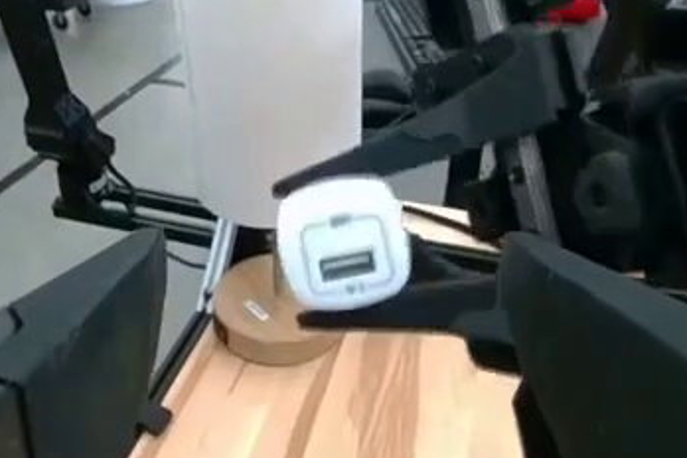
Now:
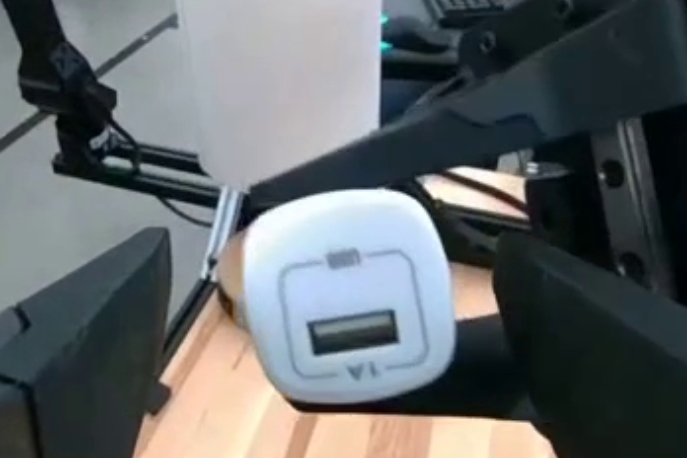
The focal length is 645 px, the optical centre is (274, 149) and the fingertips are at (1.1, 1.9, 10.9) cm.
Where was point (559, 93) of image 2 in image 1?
[473, 118]
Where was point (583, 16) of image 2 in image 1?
[489, 67]
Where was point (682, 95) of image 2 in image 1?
[550, 117]
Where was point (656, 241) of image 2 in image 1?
[548, 219]
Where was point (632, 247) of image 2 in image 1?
[533, 224]
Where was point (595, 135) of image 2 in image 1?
[505, 149]
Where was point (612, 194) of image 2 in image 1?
[518, 188]
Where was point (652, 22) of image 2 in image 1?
[530, 70]
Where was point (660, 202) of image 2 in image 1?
[550, 192]
